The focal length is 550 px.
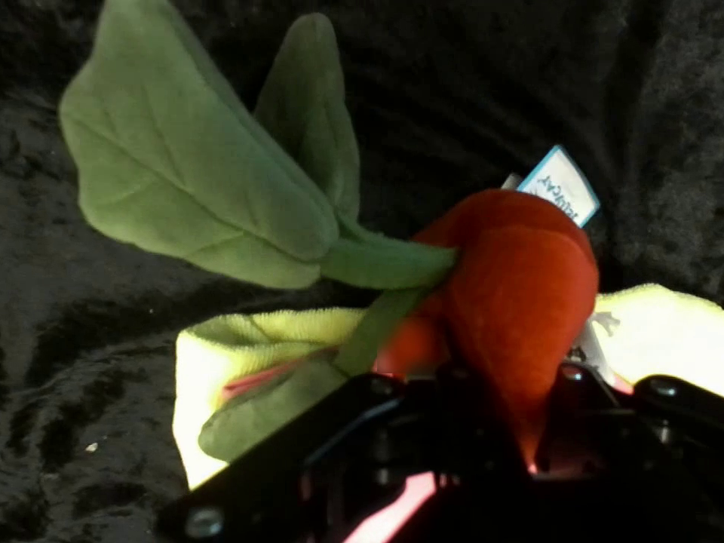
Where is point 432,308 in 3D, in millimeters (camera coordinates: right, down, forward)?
(20, 10, 155)

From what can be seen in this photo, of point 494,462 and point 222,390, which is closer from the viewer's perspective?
point 494,462

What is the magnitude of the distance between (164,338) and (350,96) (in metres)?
0.13

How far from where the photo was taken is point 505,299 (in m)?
0.14

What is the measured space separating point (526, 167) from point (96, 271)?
176 mm

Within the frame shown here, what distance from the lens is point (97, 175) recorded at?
6.72 inches

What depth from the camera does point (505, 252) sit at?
0.14 meters

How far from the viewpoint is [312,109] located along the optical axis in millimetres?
175

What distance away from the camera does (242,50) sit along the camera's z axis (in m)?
0.19

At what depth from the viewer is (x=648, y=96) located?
7.69 inches

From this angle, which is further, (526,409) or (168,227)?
(168,227)

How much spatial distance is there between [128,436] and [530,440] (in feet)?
0.70

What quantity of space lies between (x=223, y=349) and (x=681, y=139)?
0.19 metres

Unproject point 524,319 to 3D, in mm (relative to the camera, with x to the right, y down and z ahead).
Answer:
(40, 12, 133)

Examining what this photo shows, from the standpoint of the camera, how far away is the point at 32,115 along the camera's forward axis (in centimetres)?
20.0

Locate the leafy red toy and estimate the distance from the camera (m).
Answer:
(521, 279), 0.138 m

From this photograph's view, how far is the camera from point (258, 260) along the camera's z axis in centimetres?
16.9

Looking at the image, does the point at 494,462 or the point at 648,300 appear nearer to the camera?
the point at 494,462
